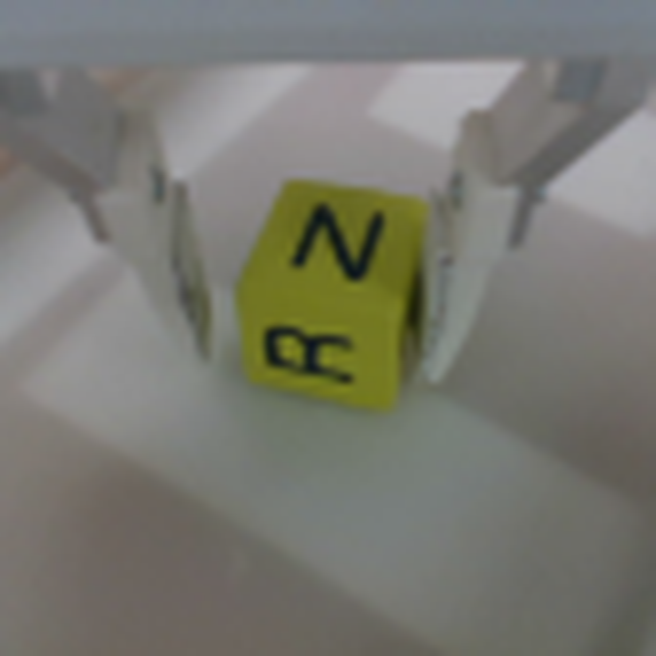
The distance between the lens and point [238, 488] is 18 cm.
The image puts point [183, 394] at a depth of 19 cm.
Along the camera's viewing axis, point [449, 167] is 24 cm out.
